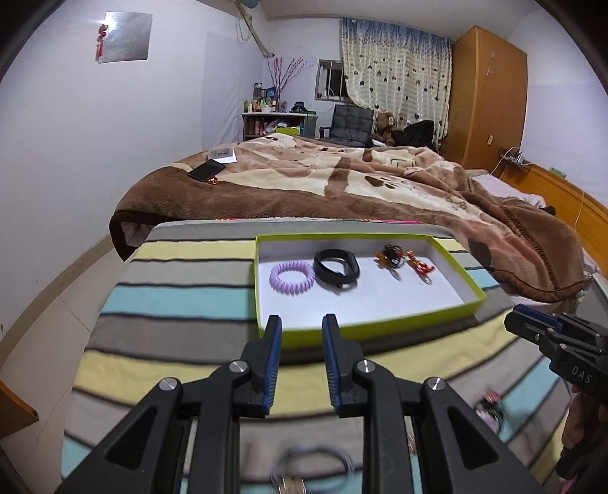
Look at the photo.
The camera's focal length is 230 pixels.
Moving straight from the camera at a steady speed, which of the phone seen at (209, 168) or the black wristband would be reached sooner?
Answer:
the black wristband
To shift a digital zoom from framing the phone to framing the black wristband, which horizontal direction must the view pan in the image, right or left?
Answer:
right
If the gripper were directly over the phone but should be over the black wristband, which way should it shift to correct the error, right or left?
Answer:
right
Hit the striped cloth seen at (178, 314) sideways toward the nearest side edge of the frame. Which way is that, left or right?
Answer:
left
